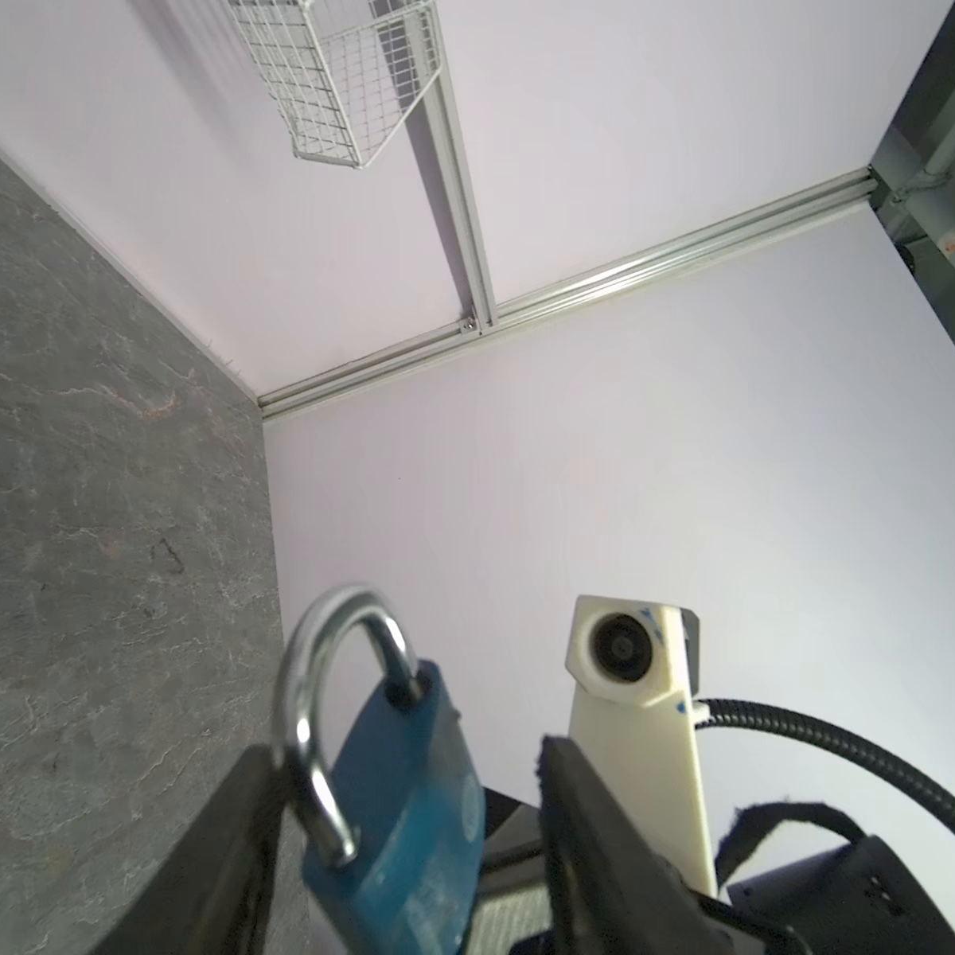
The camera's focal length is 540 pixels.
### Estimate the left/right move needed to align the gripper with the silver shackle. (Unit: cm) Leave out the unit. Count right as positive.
-1.0

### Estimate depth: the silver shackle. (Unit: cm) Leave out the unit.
7.7

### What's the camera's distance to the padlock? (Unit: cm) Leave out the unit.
8.3

